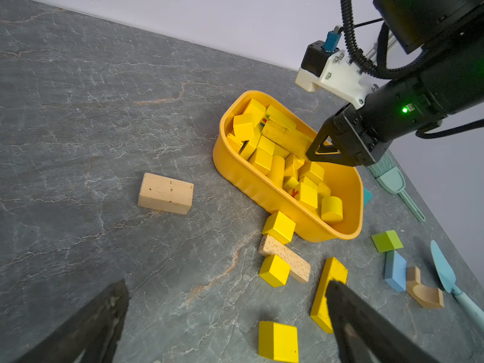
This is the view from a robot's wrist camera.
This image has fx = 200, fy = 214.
Prompt: Sliding the camera sideways to centre the yellow cylinder at (332, 206), which way should it move, left or right? Return JSON.
Response: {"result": "right"}

Prompt: Which side border of the image, right or left, has less space between it and the yellow cylinder at (332, 206)? Return JSON.
Response: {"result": "right"}

